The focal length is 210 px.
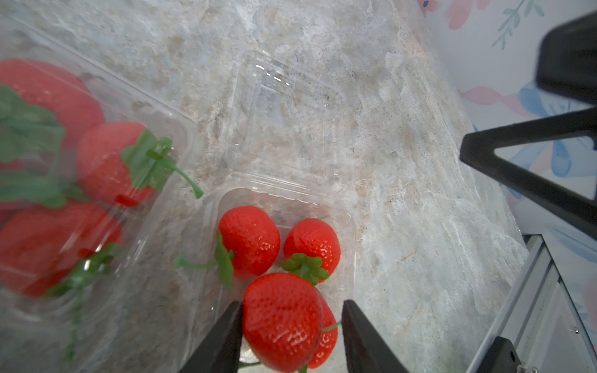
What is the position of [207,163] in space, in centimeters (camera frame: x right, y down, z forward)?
(-6.1, -1.8, 14.8)

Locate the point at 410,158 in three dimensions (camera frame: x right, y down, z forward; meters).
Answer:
(0.139, -0.035, 0.247)

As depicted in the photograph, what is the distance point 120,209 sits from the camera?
93mm

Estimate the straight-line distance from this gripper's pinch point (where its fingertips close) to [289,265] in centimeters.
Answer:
3.6

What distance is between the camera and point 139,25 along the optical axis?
14.7 centimetres

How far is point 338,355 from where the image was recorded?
16.0cm

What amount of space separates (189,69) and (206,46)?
0.026 metres

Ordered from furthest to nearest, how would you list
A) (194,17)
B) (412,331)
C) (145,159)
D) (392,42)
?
(392,42) > (412,331) > (194,17) > (145,159)

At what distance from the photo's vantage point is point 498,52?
0.325 meters

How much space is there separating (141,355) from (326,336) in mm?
103

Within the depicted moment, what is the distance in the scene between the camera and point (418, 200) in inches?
9.39

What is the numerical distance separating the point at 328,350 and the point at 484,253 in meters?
0.276

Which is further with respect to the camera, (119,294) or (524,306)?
(524,306)

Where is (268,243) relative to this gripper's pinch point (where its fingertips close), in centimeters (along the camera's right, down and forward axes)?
(-1.5, -2.2, 2.4)

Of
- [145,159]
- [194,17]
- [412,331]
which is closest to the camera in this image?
[145,159]

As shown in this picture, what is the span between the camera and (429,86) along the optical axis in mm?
299

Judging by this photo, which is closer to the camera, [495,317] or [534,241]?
[495,317]

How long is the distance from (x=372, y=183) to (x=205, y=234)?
162 mm

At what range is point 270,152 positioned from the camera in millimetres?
170

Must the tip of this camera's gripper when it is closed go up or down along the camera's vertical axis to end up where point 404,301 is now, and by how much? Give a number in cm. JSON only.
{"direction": "down", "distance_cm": 5.0}

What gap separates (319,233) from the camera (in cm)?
13.7

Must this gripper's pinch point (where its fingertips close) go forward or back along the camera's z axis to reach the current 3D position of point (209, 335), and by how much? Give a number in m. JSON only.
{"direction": "back", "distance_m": 0.024}

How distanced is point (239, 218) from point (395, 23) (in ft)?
1.115

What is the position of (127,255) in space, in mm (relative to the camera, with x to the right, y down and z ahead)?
(-95, 35, 119)

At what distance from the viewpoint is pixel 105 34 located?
13.7 cm

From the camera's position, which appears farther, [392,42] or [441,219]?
[392,42]

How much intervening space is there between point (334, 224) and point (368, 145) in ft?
0.306
